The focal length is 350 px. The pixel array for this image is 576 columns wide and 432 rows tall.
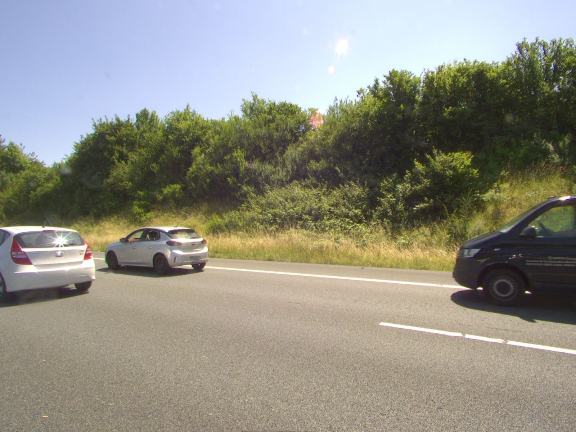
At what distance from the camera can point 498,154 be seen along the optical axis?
20.3 meters

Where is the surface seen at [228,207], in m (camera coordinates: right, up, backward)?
(-4.47, 0.58, -26.57)

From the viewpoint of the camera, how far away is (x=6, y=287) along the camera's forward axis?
22.1 ft

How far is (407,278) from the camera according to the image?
9859 mm

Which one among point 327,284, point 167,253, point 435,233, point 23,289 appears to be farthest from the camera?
point 435,233

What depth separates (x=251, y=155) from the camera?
2806cm

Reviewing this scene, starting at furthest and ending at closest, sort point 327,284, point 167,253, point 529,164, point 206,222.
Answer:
point 206,222, point 529,164, point 167,253, point 327,284

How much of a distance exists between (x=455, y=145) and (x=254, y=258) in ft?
45.7

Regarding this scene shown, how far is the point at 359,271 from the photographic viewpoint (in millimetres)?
11381

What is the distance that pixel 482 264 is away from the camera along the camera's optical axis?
21.5 feet

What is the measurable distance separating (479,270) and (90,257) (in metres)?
8.05

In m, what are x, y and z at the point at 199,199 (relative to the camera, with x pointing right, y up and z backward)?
(-7.20, 1.26, -28.83)

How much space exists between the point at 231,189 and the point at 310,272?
1763 centimetres

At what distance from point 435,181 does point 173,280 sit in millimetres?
13728

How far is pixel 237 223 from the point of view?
2241cm

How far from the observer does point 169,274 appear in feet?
34.8

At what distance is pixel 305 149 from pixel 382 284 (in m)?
18.8

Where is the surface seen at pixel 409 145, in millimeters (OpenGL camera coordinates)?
(7503, 4176, -22044)

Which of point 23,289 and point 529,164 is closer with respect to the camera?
point 23,289

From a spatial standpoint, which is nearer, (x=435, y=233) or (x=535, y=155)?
(x=435, y=233)

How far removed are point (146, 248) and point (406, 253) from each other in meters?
9.48

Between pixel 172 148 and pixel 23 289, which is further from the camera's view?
pixel 172 148

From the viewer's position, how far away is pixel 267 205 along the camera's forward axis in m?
22.7
